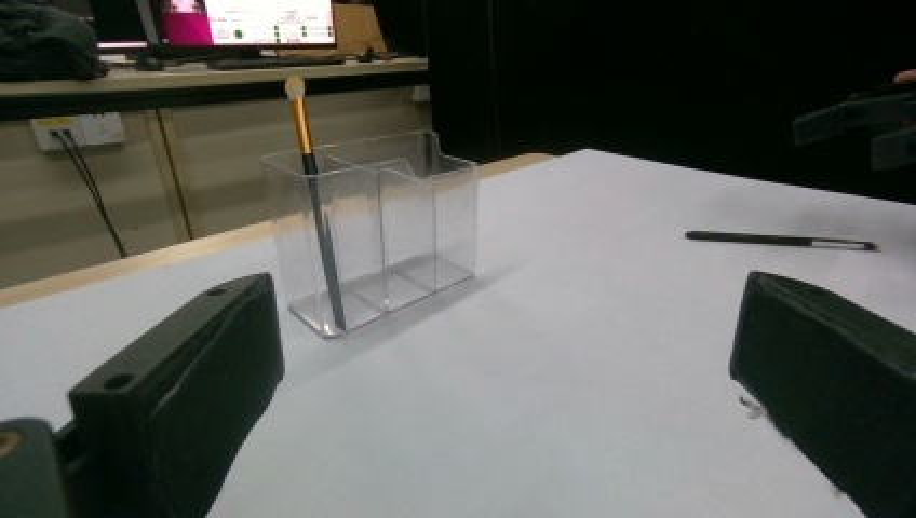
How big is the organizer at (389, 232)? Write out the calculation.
Actual size ≈ 13.2 cm
Opposite edges: (278, 249), (476, 216)
Apparent size = √((476 - 278)² + (249 - 216)²) = 201 px
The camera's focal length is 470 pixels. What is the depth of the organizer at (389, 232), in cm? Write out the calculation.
Depth = focal length × actual size / apparent size = 470 × 13.2 / 201 = 30.9 cm
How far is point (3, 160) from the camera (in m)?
1.056
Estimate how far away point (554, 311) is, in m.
0.311
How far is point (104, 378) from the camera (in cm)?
5.6
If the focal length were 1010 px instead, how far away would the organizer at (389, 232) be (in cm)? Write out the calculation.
Depth = focal length × actual size / apparent size = 1010 × 13.2 / 201 = 66.3 cm
